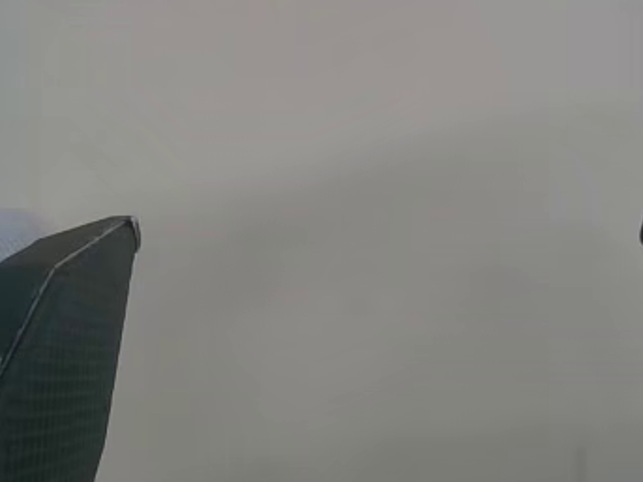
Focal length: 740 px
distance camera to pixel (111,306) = 3.6 in
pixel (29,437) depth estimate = 2.5 in
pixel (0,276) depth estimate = 2.9 in
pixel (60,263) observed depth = 2.9 in
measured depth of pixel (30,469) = 2.6 in
